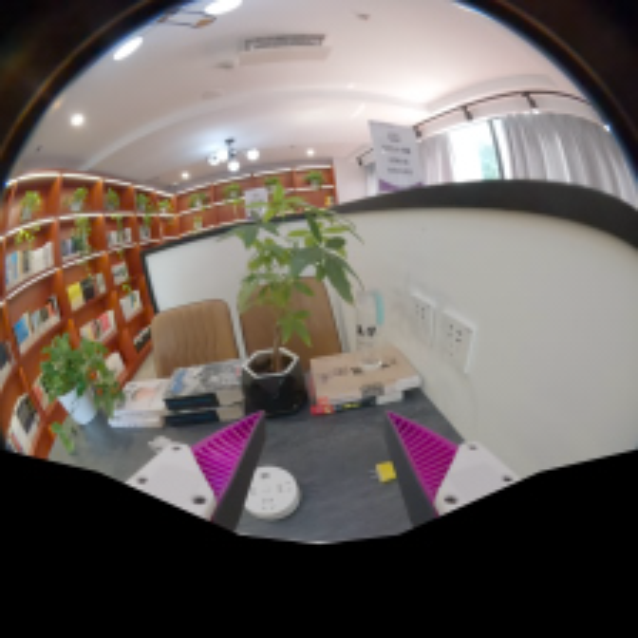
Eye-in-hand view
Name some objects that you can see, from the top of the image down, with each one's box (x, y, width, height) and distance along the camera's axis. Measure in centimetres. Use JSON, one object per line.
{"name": "white sign", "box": [370, 122, 52, 72], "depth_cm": 51.1}
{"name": "potted green plant", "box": [305, 171, 20, 17], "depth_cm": 410.0}
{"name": "brown chair", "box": [239, 279, 103, 91], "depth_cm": 104.0}
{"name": "white wall socket", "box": [410, 293, 26, 52], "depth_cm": 47.9}
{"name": "brown chair", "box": [151, 299, 88, 80], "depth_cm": 97.1}
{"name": "white wall socket", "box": [441, 310, 35, 63], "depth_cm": 37.7}
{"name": "book", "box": [310, 345, 112, 59], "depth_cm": 55.3}
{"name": "book", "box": [165, 359, 80, 51], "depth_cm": 51.4}
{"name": "white round power strip", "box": [245, 467, 54, 54], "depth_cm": 31.1}

